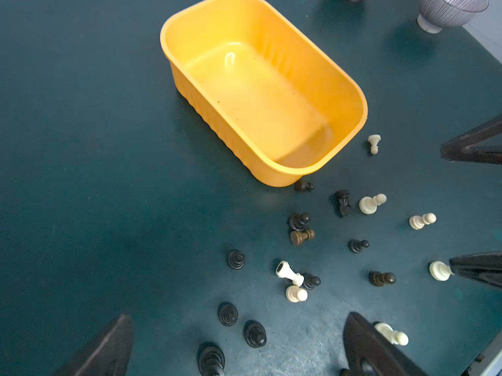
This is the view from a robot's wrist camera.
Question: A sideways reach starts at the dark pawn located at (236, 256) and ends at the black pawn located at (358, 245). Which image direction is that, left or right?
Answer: right

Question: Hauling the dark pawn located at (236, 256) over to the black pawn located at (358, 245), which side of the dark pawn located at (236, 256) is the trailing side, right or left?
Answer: left

